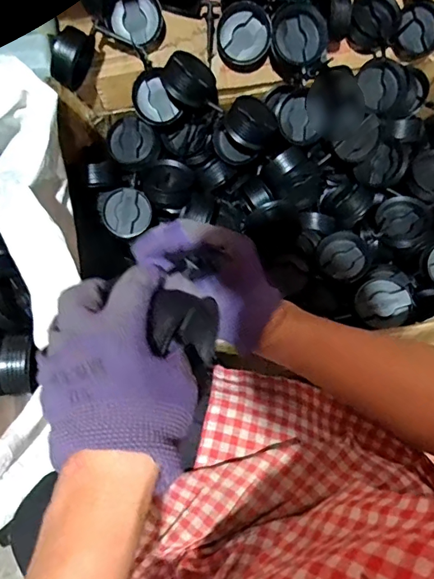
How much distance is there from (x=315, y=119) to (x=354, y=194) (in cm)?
12.6

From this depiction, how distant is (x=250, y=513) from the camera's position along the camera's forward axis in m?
0.38

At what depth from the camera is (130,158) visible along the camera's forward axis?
632mm

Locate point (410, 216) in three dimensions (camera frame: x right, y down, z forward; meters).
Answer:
(0.285, -0.107, 0.654)

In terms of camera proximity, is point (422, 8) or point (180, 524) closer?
point (180, 524)

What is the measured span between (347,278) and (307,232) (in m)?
0.10

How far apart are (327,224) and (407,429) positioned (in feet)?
1.32

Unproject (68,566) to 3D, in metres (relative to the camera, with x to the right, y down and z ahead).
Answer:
(-0.072, 0.133, 0.213)

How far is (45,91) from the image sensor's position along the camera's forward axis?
1.582ft

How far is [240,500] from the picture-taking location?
1.237 feet

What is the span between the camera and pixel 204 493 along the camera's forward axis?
1.244ft

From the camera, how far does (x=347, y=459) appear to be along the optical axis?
1.279ft

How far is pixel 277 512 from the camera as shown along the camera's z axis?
1.229ft

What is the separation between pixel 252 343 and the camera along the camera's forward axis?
13.29 inches

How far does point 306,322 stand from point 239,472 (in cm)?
14.4

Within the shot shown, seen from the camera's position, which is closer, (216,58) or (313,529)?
(313,529)

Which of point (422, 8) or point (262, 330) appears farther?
point (422, 8)

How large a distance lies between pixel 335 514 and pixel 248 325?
5.53 inches

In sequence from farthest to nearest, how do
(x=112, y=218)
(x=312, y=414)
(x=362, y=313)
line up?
(x=112, y=218) > (x=362, y=313) > (x=312, y=414)

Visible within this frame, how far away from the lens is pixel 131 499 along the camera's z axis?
8.87 inches

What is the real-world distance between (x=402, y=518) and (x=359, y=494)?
0.175ft

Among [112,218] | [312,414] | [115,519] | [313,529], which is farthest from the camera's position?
[112,218]

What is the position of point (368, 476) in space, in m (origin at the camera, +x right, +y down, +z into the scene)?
(0.128, 0.158, 0.376)
